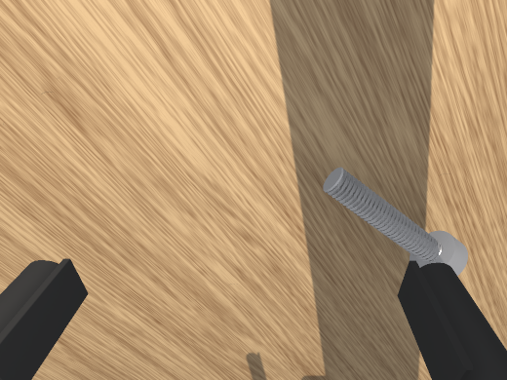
Prompt: Give the horizontal offset in the image from the fingertips to the bolt. In cm, please. Just the number. Count right as positive.
Response: +9.2

Prompt: Give the horizontal offset in the image from the fingertips to point (347,200). In cm, please. Just the number. Use signs: + is right.
Response: +5.6

Prompt: Give the horizontal offset in the image from the fingertips to point (136,365). In cm, please. Just the number. Positive means right.
Response: -14.5

Prompt: Along the approach vector, what's the offset from the TCP to the bolt? In cm, please. Just the number.
Response: 11.2

Prompt: Quick check: fingertips to point (136,365), along the approach axis, how far? In cm, please. Just the number.
Response: 12.2

Prompt: In the direction the gripper is pointing, how far off is point (347,200)? In cm, please. Just the number.
Response: 11.2

